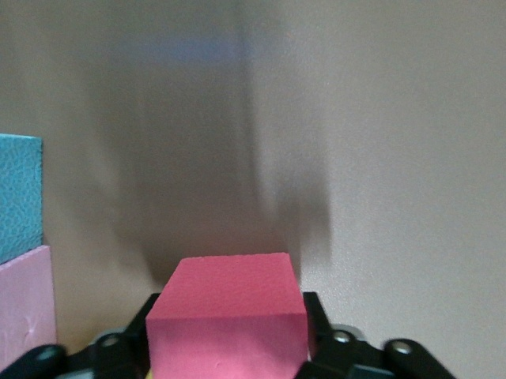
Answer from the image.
fingertip move to the pink block at [27, 298] (L/R, U/D, F/B): Left: 0.104 meters, up: 0.007 meters and back: 0.010 meters
left-right and up-down from the gripper axis to the light blue block at [20, 150]: Left: 0.102 meters and up: 0.081 meters
the light blue block at [20, 150] z distance from camera: 0.146 meters
